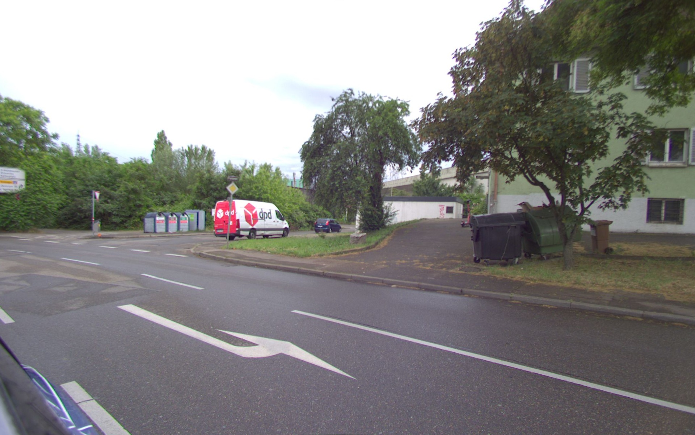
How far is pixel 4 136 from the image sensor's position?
2783 cm

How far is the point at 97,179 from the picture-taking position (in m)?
38.4

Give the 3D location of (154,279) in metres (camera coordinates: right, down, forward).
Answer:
(-4.77, 1.55, 9.15)

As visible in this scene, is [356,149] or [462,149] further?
[356,149]

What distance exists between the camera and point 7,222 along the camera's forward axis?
26521mm

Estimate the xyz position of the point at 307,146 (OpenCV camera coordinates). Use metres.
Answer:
(-1.77, -3.41, 18.23)

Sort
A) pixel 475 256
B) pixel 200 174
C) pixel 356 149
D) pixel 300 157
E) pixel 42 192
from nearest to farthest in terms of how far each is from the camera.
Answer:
pixel 475 256, pixel 356 149, pixel 300 157, pixel 42 192, pixel 200 174

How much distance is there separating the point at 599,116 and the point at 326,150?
12.9 metres

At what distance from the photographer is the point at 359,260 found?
39.5ft

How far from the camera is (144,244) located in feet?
71.6

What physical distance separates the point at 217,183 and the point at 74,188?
17.2 meters

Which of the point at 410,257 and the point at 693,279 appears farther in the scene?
the point at 410,257

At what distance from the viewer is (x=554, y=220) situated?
32.0 feet

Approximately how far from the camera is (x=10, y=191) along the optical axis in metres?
27.1

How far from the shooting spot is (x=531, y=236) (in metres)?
10.1

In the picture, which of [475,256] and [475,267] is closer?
[475,267]

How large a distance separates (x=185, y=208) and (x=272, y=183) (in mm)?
9464

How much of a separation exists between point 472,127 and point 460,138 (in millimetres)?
746

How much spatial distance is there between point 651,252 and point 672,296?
402 cm

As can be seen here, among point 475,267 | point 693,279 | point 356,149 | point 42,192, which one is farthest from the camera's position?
point 42,192

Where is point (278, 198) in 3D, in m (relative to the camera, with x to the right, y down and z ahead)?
(-6.91, -1.87, 39.34)

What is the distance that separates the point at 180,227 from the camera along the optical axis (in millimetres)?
31050

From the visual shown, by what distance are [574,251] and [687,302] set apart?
114 inches
